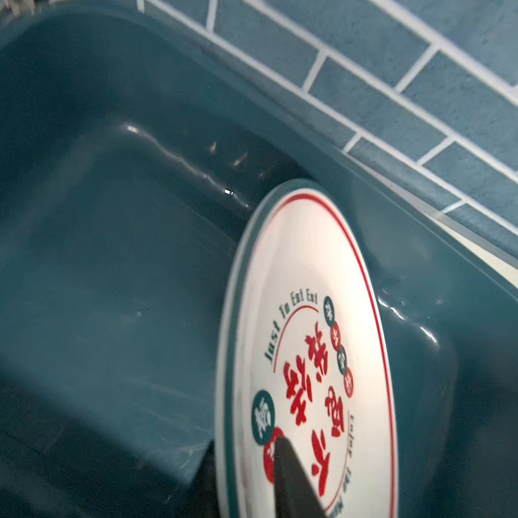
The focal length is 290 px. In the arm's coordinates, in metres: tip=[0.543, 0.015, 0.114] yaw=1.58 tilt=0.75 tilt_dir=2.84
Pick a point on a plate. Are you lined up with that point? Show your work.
Plate: pixel (302, 351)
Going straight down, the gripper lands at: (201, 406)
Gap right in the image ≈ 0.040 m
Gap up in the image ≈ 0.031 m
Image right, in the arm's axes = (cos(yaw), sin(yaw)) = (cos(1.58), sin(1.58)) = (-0.009, 1.000)
Image up, in the arm's axes = (-sin(yaw), cos(yaw)) = (-1.000, -0.009)
Move = gap right × image right + gap up × image up = 0.040 × (-0.009, 1.000) + 0.031 × (-1.000, -0.009) = (-0.031, 0.040) m
Goal = tip + move = (0.543, 0.015) + (-0.031, 0.040) = (0.512, 0.055) m
Distance to move = √((-0.031)² + 0.040²) = 0.051 m
Lined up (within 0.02 m)? 0.051 ≥ 0.02, so no
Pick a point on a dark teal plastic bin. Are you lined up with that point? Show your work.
Dark teal plastic bin: pixel (54, 193)
Going straight down, the gripper lands at: (201, 406)
Gap right in the image ≈ -0.099 m
Gap up in the image ≈ 0.128 m
Image right, in the arm's axes = (cos(yaw), sin(yaw)) = (cos(1.58), sin(1.58)) = (-0.009, 1.000)
Image up, in the arm's axes = (-sin(yaw), cos(yaw)) = (-1.000, -0.009)
Move = gap right × image right + gap up × image up = -0.099 × (-0.009, 1.000) + 0.128 × (-1.000, -0.009) = (-0.127, -0.100) m
Goal = tip + move = (0.543, 0.015) + (-0.127, -0.100) = (0.416, -0.085) m
Distance to move = √((-0.127)² + (-0.100)²) = 0.162 m
Lined up (within 0.02 m)? 0.162 ≥ 0.02, so no
